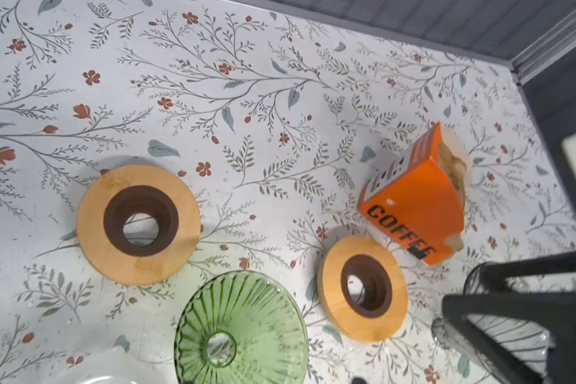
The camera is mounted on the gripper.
- camera-to-orange filter box located at (412, 196) distance: 37 cm.
- gripper opening for the orange filter box located at (412, 196): 11 cm.
